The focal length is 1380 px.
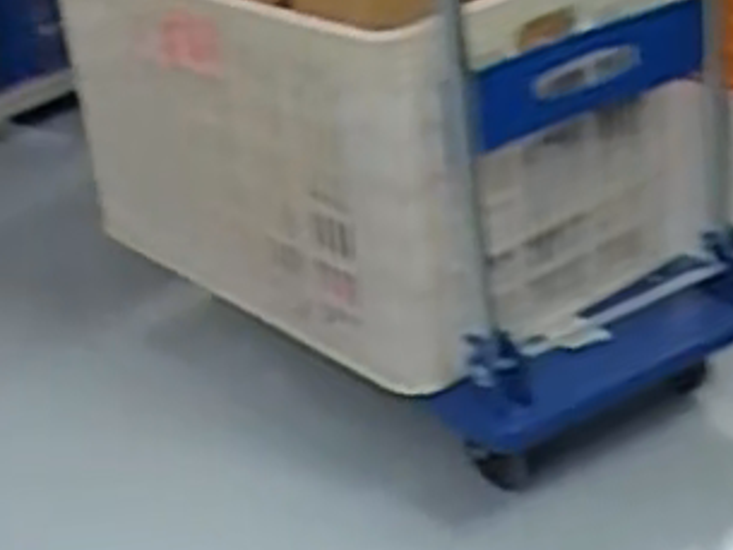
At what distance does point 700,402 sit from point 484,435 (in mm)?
267

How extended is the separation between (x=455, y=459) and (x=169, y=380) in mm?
404

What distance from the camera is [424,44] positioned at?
4.231ft

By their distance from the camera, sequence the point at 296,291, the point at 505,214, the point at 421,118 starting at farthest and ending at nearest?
the point at 296,291 → the point at 505,214 → the point at 421,118

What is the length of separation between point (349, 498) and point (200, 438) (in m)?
0.227

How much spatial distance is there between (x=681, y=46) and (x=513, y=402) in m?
0.429

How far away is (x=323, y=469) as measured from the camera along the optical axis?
1594mm

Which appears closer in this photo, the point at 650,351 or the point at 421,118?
the point at 421,118

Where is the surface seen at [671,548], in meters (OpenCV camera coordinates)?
(0.327, 0.294, 1.511)

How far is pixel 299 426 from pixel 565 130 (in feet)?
1.496

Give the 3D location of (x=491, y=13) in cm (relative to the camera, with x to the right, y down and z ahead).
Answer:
(12.6, -26.4, 138.8)

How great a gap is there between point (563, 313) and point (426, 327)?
7.68 inches

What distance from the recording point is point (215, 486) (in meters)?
1.704

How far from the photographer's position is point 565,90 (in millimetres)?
1461

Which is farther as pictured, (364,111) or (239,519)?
(239,519)

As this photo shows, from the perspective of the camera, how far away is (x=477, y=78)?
138.5 centimetres

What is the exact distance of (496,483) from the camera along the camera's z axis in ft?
4.974

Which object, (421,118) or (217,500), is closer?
(421,118)

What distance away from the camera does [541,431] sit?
1460 mm

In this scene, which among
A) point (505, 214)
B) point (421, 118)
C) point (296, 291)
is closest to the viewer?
point (421, 118)

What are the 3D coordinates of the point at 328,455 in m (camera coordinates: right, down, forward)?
(-0.044, 0.206, 1.588)

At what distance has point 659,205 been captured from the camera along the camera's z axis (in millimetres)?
1659

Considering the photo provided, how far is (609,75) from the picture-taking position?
4.898 ft
